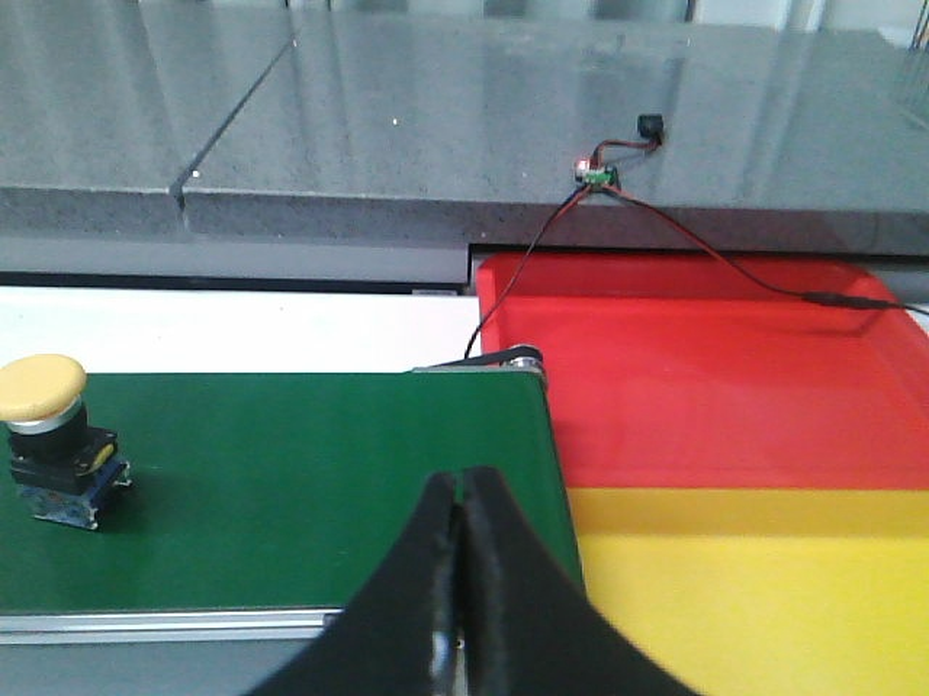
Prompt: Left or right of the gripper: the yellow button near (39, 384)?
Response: left

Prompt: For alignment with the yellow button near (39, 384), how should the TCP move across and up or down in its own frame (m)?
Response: 0.166 m to the left, 0.046 m down

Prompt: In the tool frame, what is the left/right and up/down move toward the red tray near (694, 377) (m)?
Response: 0.164 m to the right, 0.143 m down

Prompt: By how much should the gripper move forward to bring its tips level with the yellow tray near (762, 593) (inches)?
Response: roughly 8.3 in

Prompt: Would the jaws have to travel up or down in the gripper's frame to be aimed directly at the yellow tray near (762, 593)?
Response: down

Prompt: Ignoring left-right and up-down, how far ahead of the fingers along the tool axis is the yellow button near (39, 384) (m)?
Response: roughly 0.154 m

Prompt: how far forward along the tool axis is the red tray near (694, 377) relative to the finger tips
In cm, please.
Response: roughly 37.8 cm

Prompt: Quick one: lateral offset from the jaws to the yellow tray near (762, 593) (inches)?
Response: 6.1 in to the right

